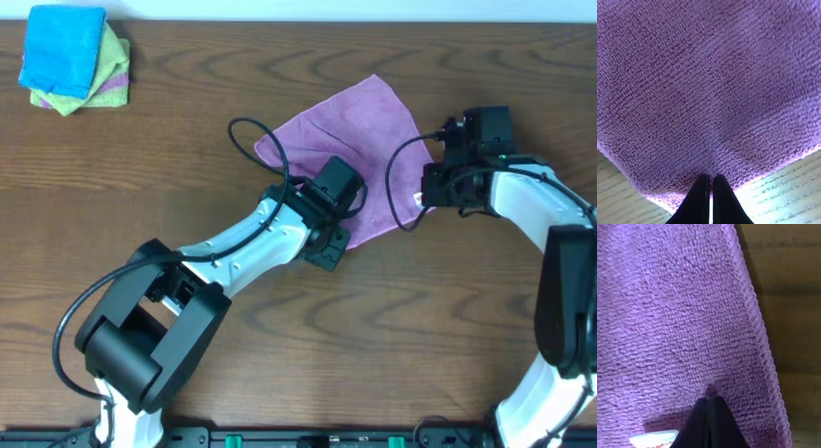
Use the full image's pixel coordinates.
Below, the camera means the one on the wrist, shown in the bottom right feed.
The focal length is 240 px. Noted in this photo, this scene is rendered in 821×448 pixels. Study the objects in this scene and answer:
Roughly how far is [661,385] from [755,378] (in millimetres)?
37

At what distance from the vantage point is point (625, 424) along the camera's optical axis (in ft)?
0.336

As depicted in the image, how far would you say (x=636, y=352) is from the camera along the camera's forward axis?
0.098 metres

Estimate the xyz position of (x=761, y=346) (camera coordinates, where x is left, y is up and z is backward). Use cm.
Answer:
(-2.0, -0.4, -9.1)

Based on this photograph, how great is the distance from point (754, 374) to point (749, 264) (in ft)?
0.139

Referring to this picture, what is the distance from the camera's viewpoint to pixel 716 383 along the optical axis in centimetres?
9.5

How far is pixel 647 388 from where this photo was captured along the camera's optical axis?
0.322ft

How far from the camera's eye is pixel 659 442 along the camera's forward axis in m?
0.101

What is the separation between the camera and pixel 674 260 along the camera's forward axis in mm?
95

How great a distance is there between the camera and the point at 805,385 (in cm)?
9.5

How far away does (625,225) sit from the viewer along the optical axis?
96mm

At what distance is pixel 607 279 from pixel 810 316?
8.2cm

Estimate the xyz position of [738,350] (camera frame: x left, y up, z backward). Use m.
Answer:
(-0.011, -0.005, -0.092)
